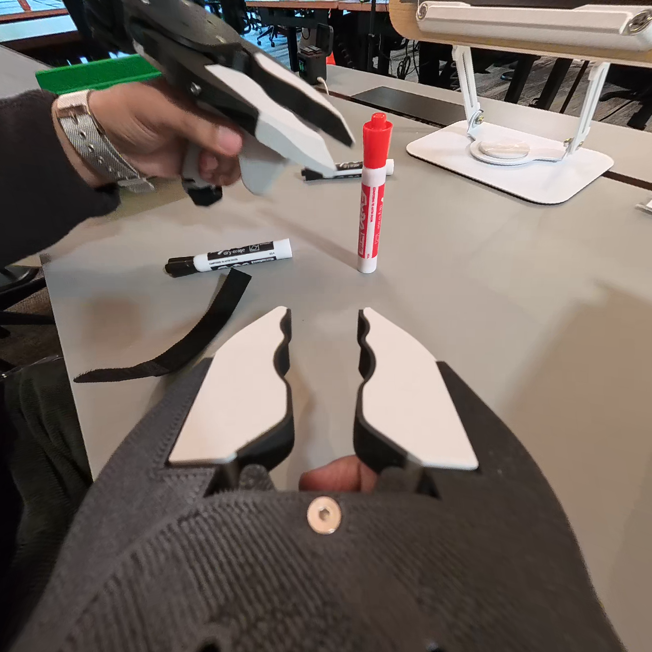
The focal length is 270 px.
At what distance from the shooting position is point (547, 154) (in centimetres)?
35.8

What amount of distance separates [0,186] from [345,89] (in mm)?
651

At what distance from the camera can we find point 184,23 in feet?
0.545

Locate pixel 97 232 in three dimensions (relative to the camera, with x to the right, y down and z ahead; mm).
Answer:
(-274, -112, 328)

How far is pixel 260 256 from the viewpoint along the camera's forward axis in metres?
0.266

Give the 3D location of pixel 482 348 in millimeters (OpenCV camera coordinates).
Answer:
(117, 17, 205)

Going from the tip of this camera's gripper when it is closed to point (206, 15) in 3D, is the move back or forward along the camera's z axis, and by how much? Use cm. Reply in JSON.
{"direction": "forward", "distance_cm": 4.1}

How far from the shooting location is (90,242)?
12.42 inches

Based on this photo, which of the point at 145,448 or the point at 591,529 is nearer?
the point at 145,448

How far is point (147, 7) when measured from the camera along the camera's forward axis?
0.156 metres

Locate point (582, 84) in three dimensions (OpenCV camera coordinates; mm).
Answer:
(2044, -1925, 2183)

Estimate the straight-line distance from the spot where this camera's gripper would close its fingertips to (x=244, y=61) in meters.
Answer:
0.193

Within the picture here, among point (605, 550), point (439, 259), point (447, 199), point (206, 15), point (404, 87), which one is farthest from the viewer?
point (404, 87)

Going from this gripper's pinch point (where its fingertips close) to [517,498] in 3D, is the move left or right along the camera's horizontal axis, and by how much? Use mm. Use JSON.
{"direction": "right", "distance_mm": 41}

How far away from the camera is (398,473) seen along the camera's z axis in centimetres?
6.1

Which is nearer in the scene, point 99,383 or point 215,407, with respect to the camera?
point 215,407

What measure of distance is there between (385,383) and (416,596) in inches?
1.96

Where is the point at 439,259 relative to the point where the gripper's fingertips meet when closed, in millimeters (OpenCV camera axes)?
(111, -58, 120)

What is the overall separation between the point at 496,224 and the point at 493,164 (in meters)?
0.132

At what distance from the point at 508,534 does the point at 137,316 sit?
283 millimetres

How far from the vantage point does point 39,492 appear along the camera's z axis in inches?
8.69

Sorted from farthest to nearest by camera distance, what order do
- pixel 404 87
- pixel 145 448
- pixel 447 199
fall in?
pixel 404 87, pixel 447 199, pixel 145 448

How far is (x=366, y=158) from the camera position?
184 mm

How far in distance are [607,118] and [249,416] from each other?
2.638 metres

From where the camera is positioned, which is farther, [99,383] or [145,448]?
[99,383]

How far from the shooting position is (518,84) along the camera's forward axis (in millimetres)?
1511

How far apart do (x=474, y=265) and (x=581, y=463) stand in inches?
6.65
